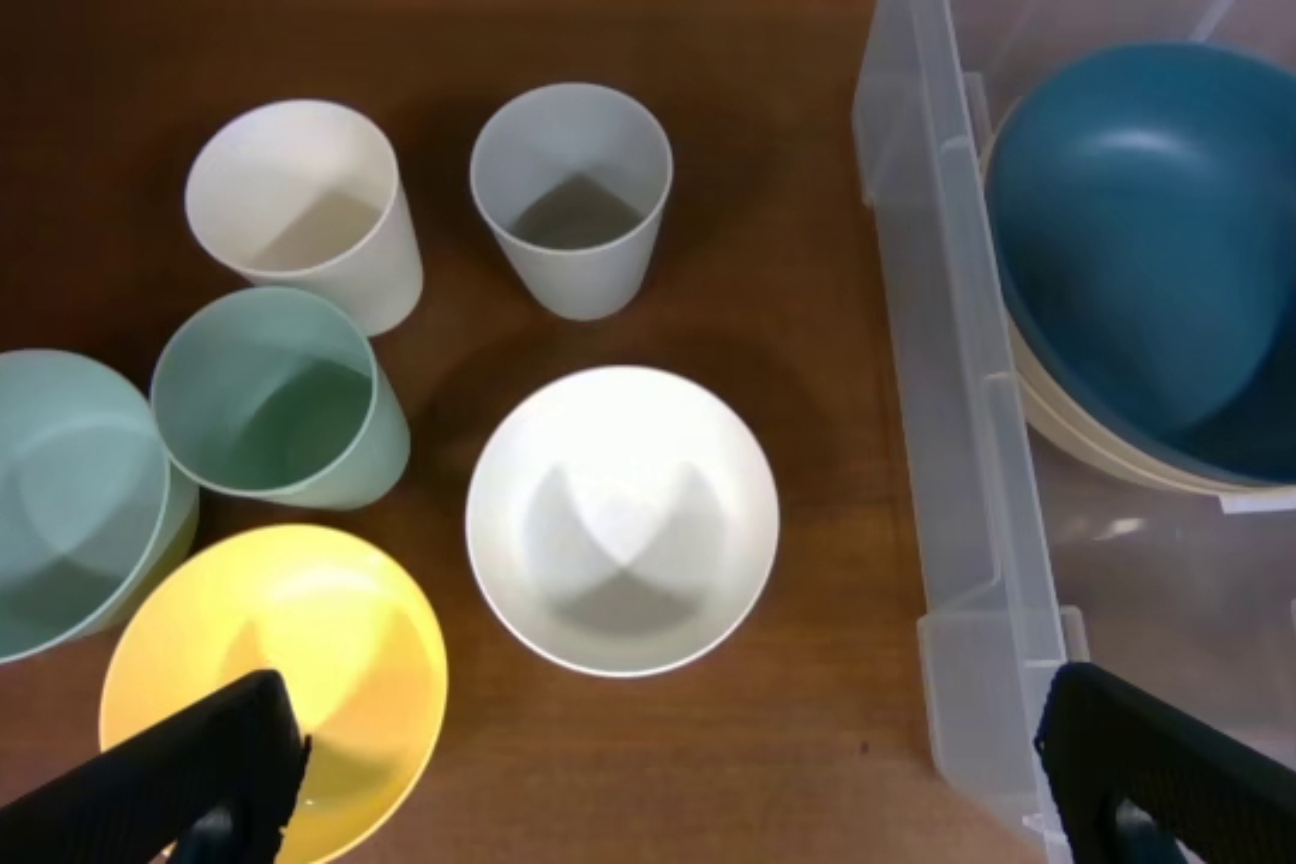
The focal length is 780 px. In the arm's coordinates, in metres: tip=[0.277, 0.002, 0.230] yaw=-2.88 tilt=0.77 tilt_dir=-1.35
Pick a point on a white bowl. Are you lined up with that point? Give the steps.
White bowl: at (620, 517)
Going straight down, the gripper lands at: (653, 690)
Gap right in the picture ≈ -0.016 m
Gap up in the picture ≈ 0.073 m
Picture right, in the arm's axes = (cos(yaw), sin(yaw)) = (cos(-2.88), sin(-2.88)) = (-0.966, -0.259)
Picture up, in the arm's axes = (-sin(yaw), cos(yaw)) = (0.259, -0.966)
Move = gap right × picture right + gap up × picture up = -0.016 × (-0.966, -0.259) + 0.073 × (0.259, -0.966) = (0.034, -0.066) m
Goal = tip + move = (0.277, 0.002) + (0.034, -0.066) = (0.311, -0.064) m
Distance to move = √(0.034² + (-0.066)²) = 0.074 m
Lined up (within 0.02 m)? 0.074 ≥ 0.02, so no
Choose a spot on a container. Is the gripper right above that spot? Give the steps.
Container: at (1182, 577)
Going straight down, the gripper lands at: (653, 690)
Gap right in the picture ≈ 0.238 m
Gap up in the picture ≈ 0.049 m
Picture right, in the arm's axes = (cos(yaw), sin(yaw)) = (cos(-2.88), sin(-2.88)) = (-0.966, -0.259)
Picture up, in the arm's axes = (-sin(yaw), cos(yaw)) = (0.259, -0.966)
Move = gap right × picture right + gap up × picture up = 0.238 × (-0.966, -0.259) + 0.049 × (0.259, -0.966) = (-0.217, -0.109) m
Goal = tip + move = (0.277, 0.002) + (-0.217, -0.109) = (0.060, -0.107) m
Distance to move = √((-0.217)² + (-0.109)²) = 0.243 m
Lined up (within 0.02 m)? 0.243 ≥ 0.02, so no
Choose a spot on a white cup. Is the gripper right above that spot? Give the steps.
White cup: at (296, 193)
Going straight down, the gripper lands at: (653, 690)
Gap right in the picture ≈ -0.158 m
Gap up in the picture ≈ 0.203 m
Picture right, in the arm's axes = (cos(yaw), sin(yaw)) = (cos(-2.88), sin(-2.88)) = (-0.966, -0.259)
Picture up, in the arm's axes = (-sin(yaw), cos(yaw)) = (0.259, -0.966)
Move = gap right × picture right + gap up × picture up = -0.158 × (-0.966, -0.259) + 0.203 × (0.259, -0.966) = (0.205, -0.155) m
Goal = tip + move = (0.277, 0.002) + (0.205, -0.155) = (0.482, -0.153) m
Distance to move = √(0.205² + (-0.155)²) = 0.257 m
Lined up (within 0.02 m)? 0.257 ≥ 0.02, so no
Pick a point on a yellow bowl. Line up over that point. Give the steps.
Yellow bowl: at (289, 601)
Going straight down, the gripper lands at: (653, 690)
Gap right in the picture ≈ -0.152 m
Gap up in the picture ≈ 0.033 m
Picture right, in the arm's axes = (cos(yaw), sin(yaw)) = (cos(-2.88), sin(-2.88)) = (-0.966, -0.259)
Picture up, in the arm's axes = (-sin(yaw), cos(yaw)) = (0.259, -0.966)
Move = gap right × picture right + gap up × picture up = -0.152 × (-0.966, -0.259) + 0.033 × (0.259, -0.966) = (0.155, 0.007) m
Goal = tip + move = (0.277, 0.002) + (0.155, 0.007) = (0.432, 0.009) m
Distance to move = √(0.155² + 0.007²) = 0.155 m
Lined up to begin with (within 0.02 m)? 0.155 ≥ 0.02, so no
